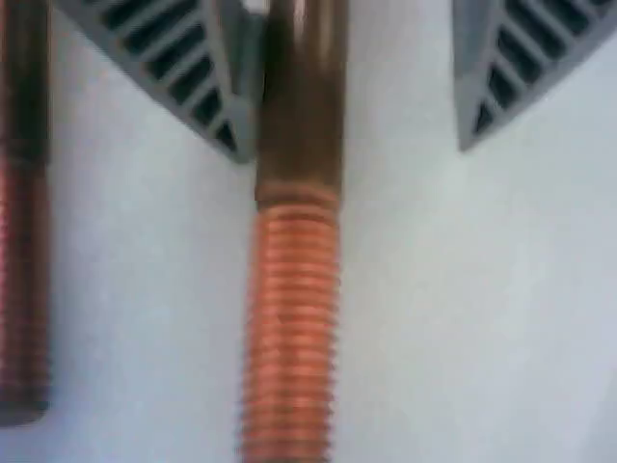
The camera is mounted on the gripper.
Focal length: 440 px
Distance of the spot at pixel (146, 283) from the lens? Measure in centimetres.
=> 12.4 centimetres
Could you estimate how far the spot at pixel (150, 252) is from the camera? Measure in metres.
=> 0.120 metres
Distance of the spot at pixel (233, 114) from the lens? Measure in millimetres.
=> 86 millimetres
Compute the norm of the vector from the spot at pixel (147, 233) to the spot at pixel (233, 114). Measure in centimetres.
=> 4.8 centimetres
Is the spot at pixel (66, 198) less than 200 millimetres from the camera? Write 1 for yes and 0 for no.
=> 1
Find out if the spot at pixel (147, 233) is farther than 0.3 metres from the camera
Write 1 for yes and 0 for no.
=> 0
